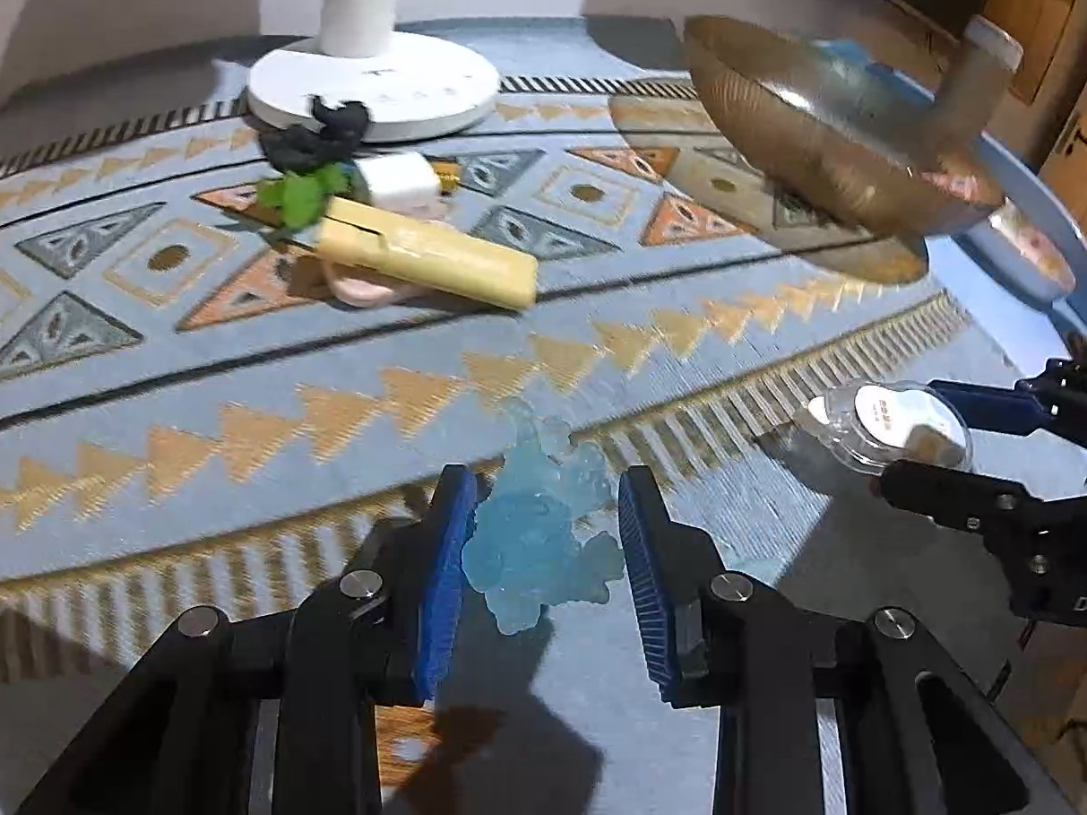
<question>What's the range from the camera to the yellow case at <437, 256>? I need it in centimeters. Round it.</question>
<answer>About 18 cm.</answer>
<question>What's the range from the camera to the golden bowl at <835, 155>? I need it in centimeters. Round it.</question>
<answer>About 25 cm.</answer>
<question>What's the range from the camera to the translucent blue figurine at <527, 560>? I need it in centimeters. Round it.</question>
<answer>About 10 cm.</answer>
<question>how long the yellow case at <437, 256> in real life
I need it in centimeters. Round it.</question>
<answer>About 8 cm.</answer>
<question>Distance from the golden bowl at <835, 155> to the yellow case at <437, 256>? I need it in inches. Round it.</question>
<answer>About 8 in.</answer>
